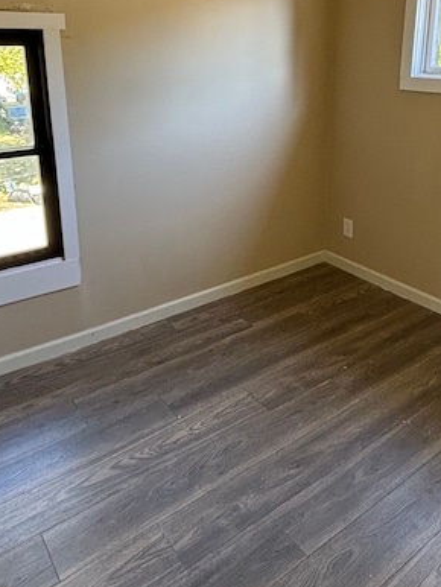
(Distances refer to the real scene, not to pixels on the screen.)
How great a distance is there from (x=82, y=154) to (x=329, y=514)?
184cm

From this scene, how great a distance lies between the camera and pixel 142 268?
2951 millimetres

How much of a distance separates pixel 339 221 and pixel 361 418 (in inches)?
62.5

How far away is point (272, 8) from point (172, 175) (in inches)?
45.5

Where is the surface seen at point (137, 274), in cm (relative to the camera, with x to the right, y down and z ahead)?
(-44, -14, 295)

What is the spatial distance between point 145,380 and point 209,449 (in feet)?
1.77

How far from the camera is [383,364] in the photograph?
2687 mm

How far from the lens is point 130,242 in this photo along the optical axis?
9.34 ft

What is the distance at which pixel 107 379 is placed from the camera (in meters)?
2.67

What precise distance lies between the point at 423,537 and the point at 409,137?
6.60ft

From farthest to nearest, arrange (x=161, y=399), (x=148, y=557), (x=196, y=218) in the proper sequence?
(x=196, y=218)
(x=161, y=399)
(x=148, y=557)

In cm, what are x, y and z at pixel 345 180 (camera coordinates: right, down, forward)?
(86, -79, 339)

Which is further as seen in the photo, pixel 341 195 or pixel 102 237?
pixel 341 195

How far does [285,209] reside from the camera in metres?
3.41

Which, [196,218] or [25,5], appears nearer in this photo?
[25,5]

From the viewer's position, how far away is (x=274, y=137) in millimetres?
3137

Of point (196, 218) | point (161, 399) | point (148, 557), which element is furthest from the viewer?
point (196, 218)

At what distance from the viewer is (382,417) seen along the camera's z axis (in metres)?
2.35

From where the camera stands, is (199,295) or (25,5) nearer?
(25,5)

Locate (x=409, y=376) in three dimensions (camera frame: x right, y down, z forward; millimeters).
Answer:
(922, 364, 2596)

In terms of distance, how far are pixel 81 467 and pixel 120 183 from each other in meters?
1.29

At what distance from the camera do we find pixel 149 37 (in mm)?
2430

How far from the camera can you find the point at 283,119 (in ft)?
10.2
